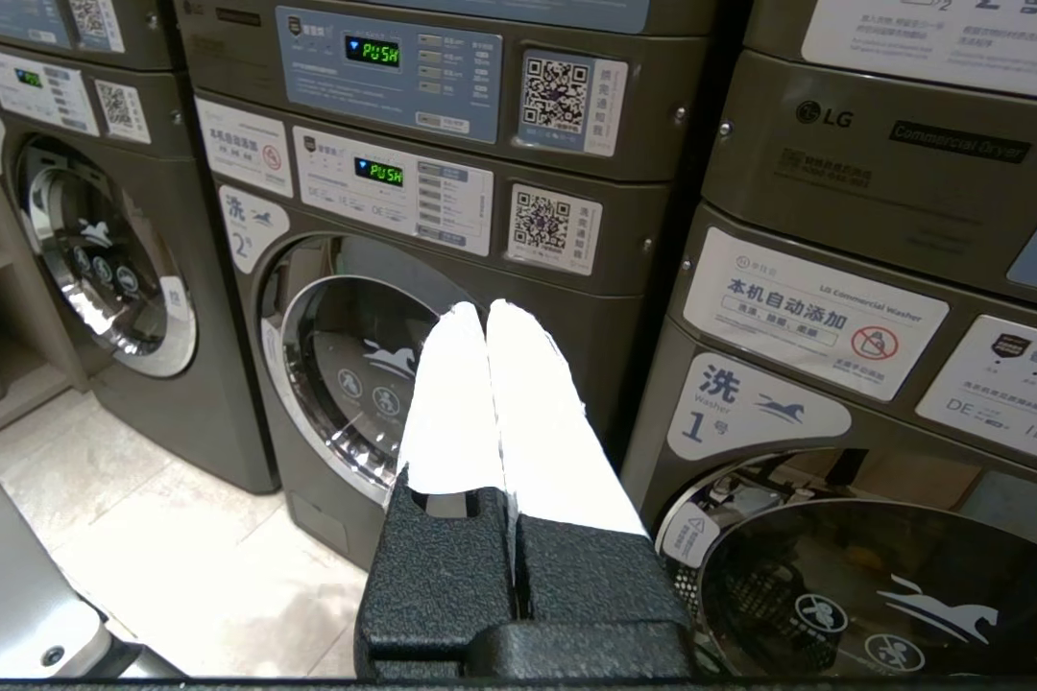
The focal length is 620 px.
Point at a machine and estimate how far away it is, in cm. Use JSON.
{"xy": [82, 123], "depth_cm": 104.3}
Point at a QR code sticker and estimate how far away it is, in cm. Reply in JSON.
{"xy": [556, 80], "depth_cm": 58.3}
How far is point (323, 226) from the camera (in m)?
0.852
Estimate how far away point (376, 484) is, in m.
1.130
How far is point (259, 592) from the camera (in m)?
1.341
